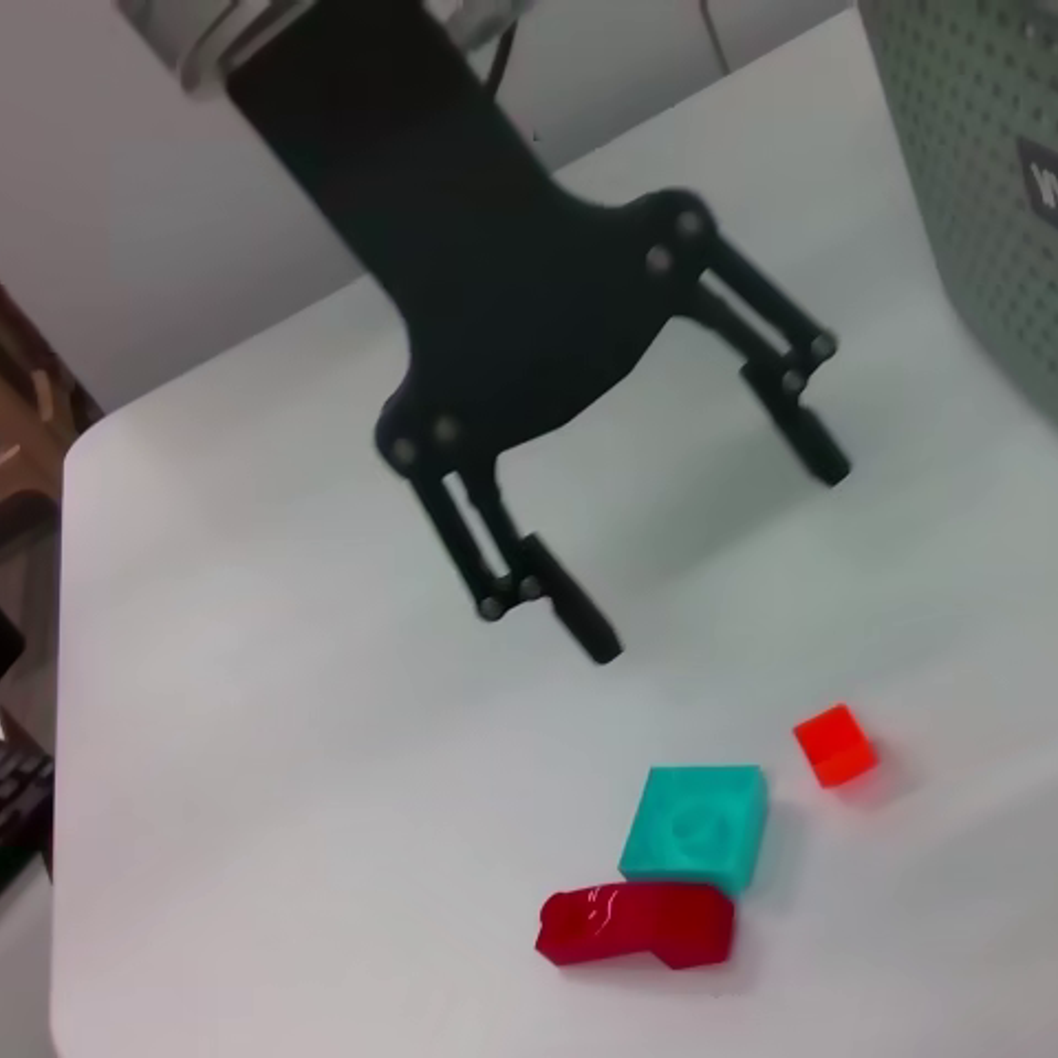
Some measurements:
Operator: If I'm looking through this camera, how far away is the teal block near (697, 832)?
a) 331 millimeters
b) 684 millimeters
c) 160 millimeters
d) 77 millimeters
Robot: a
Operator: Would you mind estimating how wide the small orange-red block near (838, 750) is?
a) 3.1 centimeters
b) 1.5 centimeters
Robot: b
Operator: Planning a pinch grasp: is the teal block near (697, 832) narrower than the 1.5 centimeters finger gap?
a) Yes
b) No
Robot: b
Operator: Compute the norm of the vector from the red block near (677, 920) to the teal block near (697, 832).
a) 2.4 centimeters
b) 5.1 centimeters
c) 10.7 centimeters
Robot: a
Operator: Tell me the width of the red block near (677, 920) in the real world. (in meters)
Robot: 0.016 meters
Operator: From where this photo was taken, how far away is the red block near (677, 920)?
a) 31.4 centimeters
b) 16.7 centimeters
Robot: a
